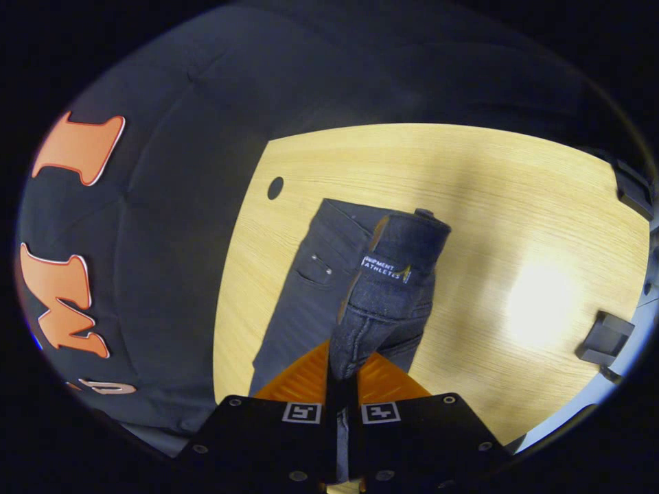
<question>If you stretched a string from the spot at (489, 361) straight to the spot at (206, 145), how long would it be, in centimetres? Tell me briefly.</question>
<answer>approx 64.5 centimeters</answer>
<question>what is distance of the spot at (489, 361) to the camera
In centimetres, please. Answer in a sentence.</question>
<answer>I'd estimate 14.8 centimeters.</answer>
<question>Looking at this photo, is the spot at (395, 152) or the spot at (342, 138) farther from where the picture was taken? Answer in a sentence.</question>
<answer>The spot at (342, 138) is more distant.</answer>
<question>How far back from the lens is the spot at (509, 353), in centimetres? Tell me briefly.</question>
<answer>Roughly 13.7 centimeters from the viewpoint.</answer>
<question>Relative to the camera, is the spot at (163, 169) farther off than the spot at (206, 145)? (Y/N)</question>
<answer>N</answer>
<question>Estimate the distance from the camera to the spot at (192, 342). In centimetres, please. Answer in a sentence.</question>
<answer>It's 53.8 centimeters away.</answer>
